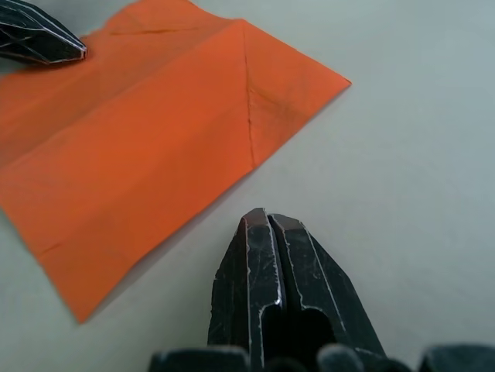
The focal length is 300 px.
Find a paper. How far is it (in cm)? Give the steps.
Location: (107, 115)
Endpoints: (15, 224), (244, 21)
Span in the image = sqrt((244 - 15)**2 + (224 - 21)**2) = 306 px
Real span ~ 14.5 cm
Distance from the camera = focal length * real span / span in the image = 300 * 14.5 / 306 = 14.2 cm
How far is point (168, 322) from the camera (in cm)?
9.2
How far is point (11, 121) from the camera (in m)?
0.142
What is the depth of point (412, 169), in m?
0.112
